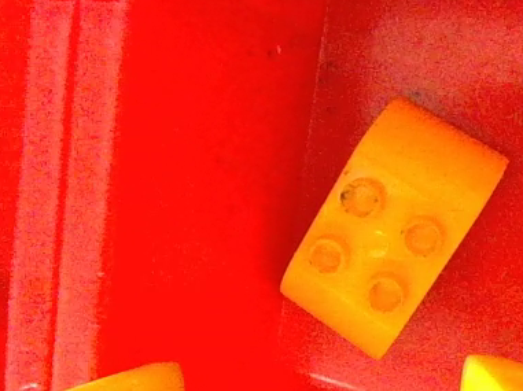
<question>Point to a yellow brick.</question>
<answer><391, 224></answer>
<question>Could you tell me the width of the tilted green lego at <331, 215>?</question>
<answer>I don't see a tilted green lego.</answer>
